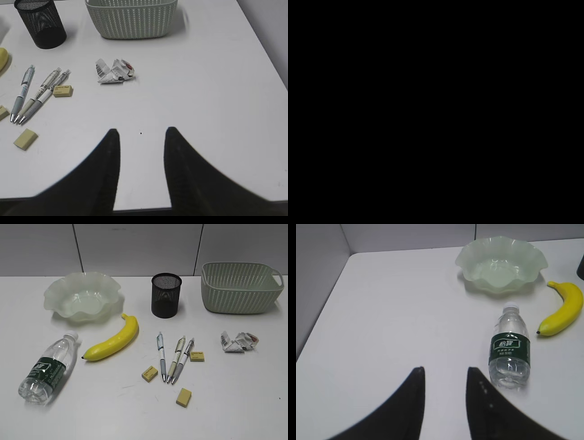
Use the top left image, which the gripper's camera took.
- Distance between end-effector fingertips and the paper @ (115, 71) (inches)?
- 13.6 inches
